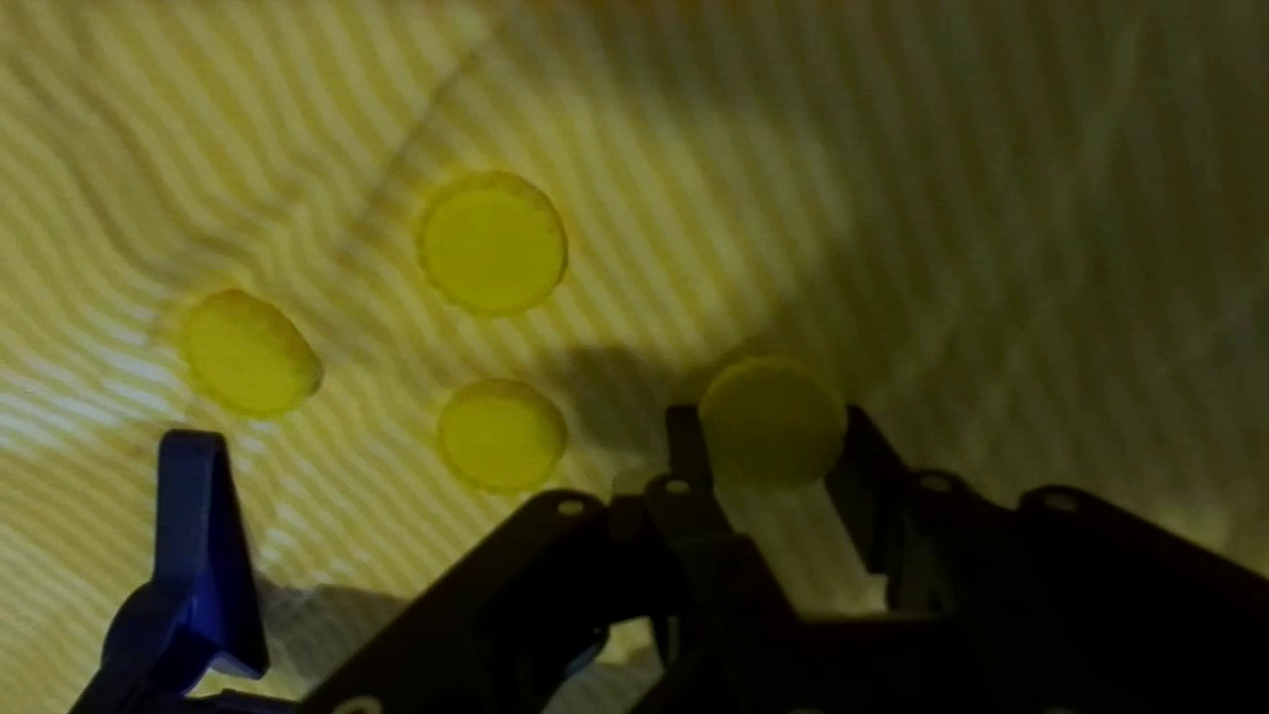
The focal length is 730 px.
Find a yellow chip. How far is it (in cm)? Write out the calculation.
Location: (491, 231)
Endpoints: (459, 178), (524, 309)
Size in the image = √((524 − 459)² + (309 − 178)²) = 146 px
Real size ≈ 3.2 cm
Depth = focal length × real size / size in the image = 730 × 3.2 / 146 = 16.0 cm
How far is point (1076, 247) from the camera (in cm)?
14.4
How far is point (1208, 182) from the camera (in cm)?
13.1
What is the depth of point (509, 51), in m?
0.137
